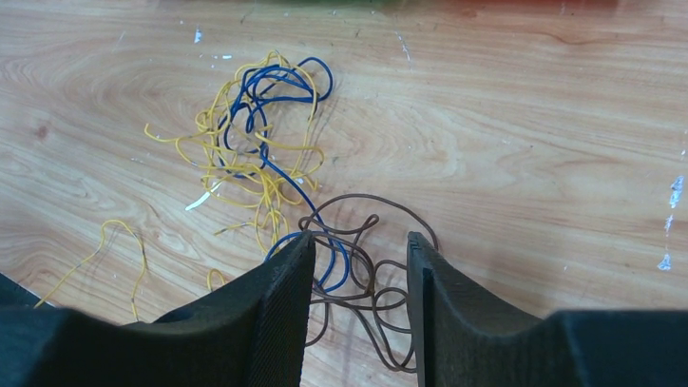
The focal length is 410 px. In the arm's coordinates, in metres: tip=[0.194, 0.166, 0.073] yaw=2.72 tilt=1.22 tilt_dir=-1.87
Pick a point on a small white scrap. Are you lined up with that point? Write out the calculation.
Small white scrap: at (677, 186)
Where the gripper would land if lowered straight down: (411, 268)
Error right in the picture ≈ 0.123 m
Error up in the picture ≈ 0.029 m
Picture right, in the arm's axes = (cos(yaw), sin(yaw)) = (cos(2.72), sin(2.72)) = (-0.912, 0.409)
Picture up, in the arm's axes = (-sin(yaw), cos(yaw)) = (-0.409, -0.912)
Move = error right · picture right + error up · picture up = 0.123 · (-0.912, 0.409) + 0.029 · (-0.409, -0.912) = (-0.124, 0.024) m
Goal = tip + move = (0.194, 0.166) + (-0.124, 0.024) = (0.070, 0.190) m
Length of the move = √((-0.124)² + 0.024²) = 0.126 m
Lined up (within 0.02 m)? 0.126 ≥ 0.02, so no
